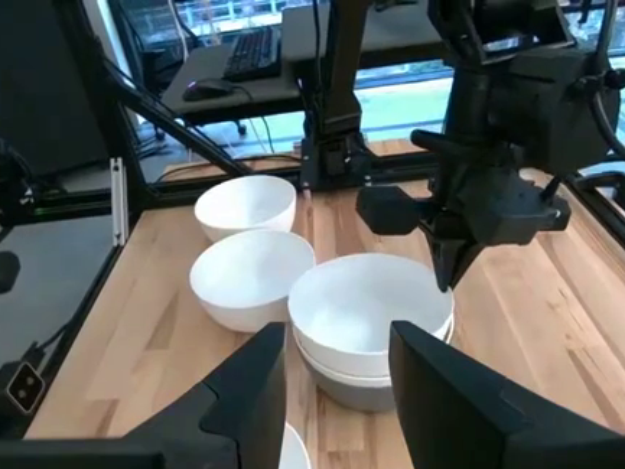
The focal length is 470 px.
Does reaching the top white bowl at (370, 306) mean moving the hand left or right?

right

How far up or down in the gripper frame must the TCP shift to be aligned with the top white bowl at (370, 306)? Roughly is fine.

down by 0.17 m

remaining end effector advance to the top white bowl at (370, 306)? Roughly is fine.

roughly 0.36 m

